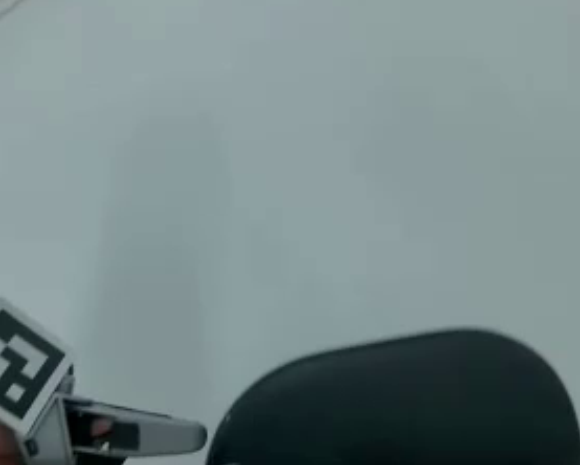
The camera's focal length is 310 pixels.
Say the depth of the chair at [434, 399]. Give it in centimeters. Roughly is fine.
~29 cm
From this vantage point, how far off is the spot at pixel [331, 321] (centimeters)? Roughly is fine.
~35 cm
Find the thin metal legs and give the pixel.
not found
